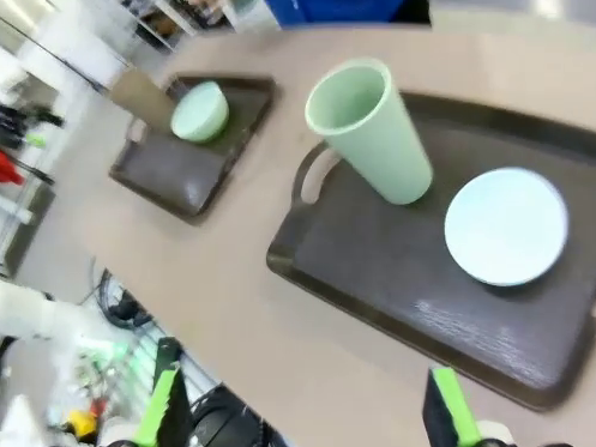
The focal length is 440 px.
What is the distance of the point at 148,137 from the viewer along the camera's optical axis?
93.0 centimetres

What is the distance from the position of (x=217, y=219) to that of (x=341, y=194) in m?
0.221

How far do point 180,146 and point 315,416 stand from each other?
580mm

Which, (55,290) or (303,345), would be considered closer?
(303,345)

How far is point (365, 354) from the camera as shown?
1.479 feet

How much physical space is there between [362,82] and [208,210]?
1.219 feet

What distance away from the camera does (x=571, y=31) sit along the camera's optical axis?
140.9 cm

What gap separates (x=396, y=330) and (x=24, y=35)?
4342 millimetres

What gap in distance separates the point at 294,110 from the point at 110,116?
131.62 inches

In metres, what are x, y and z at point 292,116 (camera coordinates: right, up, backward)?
(-0.010, 0.171, -0.683)

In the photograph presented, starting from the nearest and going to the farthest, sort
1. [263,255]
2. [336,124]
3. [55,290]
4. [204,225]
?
[336,124] → [263,255] → [204,225] → [55,290]

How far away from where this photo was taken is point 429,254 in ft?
1.485

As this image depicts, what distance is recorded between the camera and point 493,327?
38.3 centimetres

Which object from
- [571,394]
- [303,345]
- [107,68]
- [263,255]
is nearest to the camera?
[571,394]

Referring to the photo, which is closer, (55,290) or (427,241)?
(427,241)

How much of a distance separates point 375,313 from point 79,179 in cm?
347.2

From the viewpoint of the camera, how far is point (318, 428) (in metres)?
0.440

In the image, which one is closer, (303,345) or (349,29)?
(303,345)

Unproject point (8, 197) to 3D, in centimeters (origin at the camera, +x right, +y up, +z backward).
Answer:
(-282.5, 30.5, -362.2)

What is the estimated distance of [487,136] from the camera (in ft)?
1.548

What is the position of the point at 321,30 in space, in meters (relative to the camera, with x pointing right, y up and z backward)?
(0.043, 0.356, -0.749)

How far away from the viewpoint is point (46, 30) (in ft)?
11.182

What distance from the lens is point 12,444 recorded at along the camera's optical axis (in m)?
0.881
